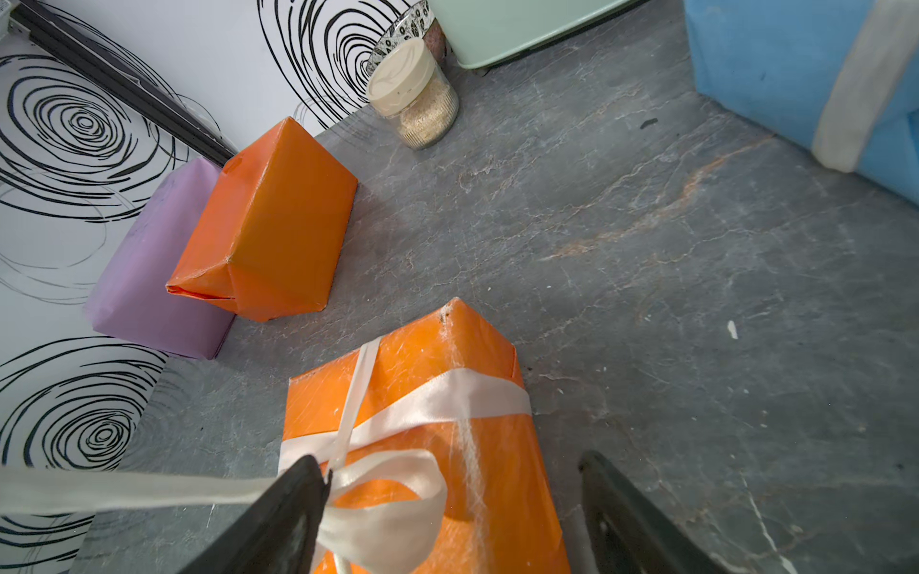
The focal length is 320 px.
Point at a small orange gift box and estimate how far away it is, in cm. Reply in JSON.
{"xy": [260, 258], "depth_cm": 30.6}
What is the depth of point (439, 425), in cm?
13.7
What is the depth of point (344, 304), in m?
0.34
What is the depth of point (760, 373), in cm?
14.9
